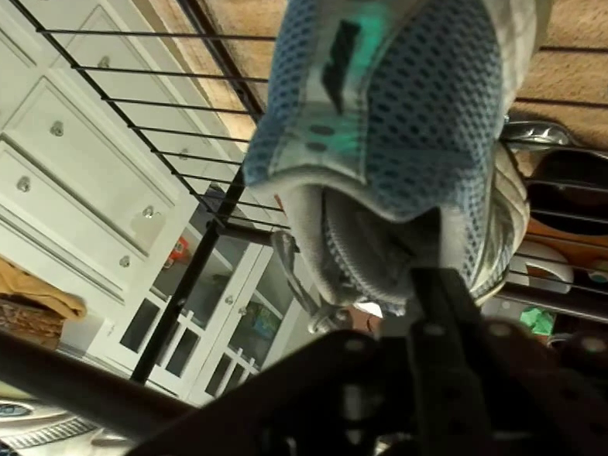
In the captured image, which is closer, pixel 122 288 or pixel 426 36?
pixel 426 36

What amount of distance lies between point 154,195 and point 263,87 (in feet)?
5.017

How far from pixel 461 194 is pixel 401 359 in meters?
0.061

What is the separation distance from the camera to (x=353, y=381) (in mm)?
113

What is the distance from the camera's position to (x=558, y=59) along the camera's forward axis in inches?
15.30

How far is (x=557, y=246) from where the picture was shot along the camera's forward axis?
22.79 inches

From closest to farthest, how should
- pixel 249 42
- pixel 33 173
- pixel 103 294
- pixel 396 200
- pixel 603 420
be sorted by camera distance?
pixel 603 420 < pixel 396 200 < pixel 249 42 < pixel 33 173 < pixel 103 294

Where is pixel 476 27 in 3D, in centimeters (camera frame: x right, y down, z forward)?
(5.1, -6.0, 16.9)

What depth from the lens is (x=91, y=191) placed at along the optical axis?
1795mm

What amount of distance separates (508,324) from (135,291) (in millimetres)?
1985

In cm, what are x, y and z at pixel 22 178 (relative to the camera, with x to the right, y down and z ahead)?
(-77.0, -13.5, 160.2)

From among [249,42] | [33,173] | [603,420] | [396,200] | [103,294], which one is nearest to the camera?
[603,420]

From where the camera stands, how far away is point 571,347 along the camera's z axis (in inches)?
4.63

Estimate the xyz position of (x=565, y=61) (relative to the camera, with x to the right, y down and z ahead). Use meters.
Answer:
(0.180, -0.115, 0.387)

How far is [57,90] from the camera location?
166.2 cm

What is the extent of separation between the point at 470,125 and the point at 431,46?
0.085ft

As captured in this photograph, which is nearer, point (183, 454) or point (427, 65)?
point (183, 454)

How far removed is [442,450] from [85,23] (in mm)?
1896

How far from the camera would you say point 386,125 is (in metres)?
0.162

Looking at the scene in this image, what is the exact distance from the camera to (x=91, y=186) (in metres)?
1.799

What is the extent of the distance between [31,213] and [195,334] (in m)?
0.894

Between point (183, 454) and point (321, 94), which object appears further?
point (321, 94)

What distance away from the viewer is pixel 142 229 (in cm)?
199.1
